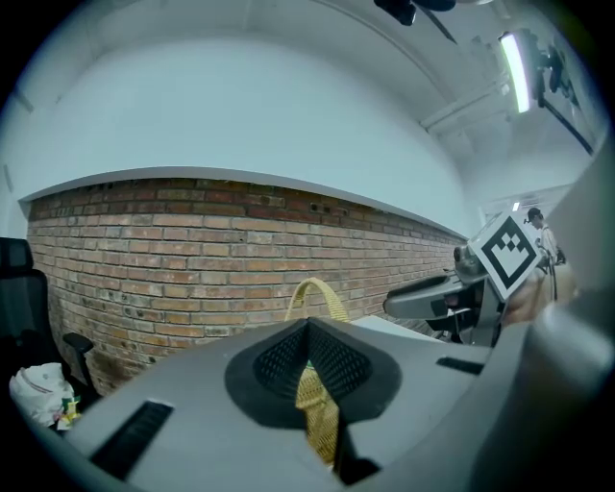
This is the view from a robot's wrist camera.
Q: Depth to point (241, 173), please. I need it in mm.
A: 486 mm.
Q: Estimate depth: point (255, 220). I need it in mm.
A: 615 mm.
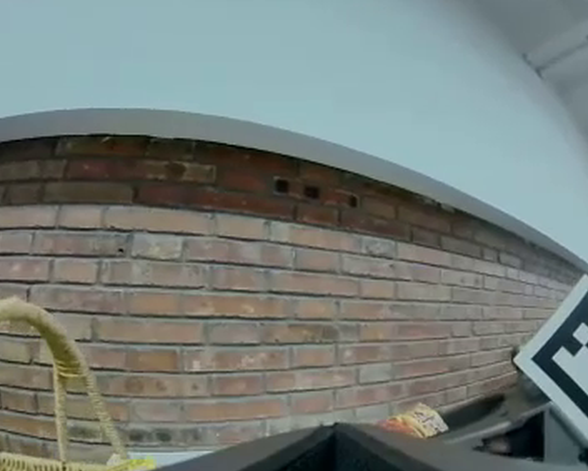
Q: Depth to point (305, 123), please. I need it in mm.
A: 524 mm.
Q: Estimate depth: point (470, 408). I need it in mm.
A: 159 mm.
